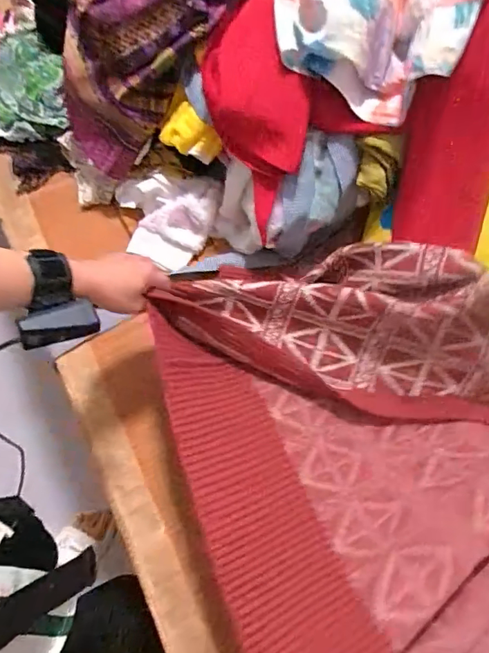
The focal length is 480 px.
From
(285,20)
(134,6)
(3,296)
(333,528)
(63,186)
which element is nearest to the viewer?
(3,296)

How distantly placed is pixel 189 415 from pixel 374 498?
0.24 metres

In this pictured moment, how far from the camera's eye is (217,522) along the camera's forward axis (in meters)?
0.49

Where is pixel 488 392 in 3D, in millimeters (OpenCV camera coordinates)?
(332, 87, 605)

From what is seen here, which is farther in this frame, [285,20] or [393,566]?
[285,20]

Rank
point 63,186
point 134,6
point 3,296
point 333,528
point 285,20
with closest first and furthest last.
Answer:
point 3,296 → point 333,528 → point 285,20 → point 134,6 → point 63,186

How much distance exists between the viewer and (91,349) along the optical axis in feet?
2.34

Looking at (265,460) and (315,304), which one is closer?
(265,460)

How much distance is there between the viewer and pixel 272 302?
2.055 feet

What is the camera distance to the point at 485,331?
0.57 m

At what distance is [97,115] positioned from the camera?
0.76m

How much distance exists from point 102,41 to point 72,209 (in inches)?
10.95

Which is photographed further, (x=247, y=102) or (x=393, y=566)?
(x=247, y=102)

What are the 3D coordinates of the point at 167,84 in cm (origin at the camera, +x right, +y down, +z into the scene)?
(-9.9, -33.7, 67.2)

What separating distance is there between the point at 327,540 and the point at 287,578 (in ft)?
0.18

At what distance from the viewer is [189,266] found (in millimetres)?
749

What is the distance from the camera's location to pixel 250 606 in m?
0.46

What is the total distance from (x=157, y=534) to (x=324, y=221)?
17.81 inches

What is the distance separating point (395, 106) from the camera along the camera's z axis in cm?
57.7

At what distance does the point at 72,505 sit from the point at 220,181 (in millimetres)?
714

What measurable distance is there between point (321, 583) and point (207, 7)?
704 mm

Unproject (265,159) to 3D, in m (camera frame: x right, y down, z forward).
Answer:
(0.033, -0.219, 0.621)

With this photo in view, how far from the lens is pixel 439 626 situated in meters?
0.47
